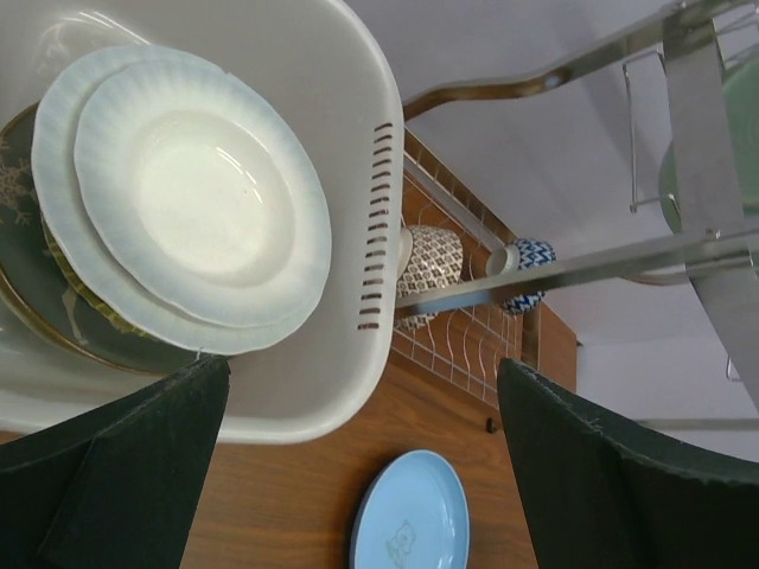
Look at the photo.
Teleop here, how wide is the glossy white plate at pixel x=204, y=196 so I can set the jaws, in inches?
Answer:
I'd put it at 7.1 in.
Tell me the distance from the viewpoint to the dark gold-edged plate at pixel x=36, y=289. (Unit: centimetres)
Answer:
That's 26.6 cm.
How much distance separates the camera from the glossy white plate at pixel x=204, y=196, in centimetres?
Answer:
31.5 cm or so.
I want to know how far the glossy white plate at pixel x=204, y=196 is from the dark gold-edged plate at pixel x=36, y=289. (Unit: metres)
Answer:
The distance is about 0.113 m.
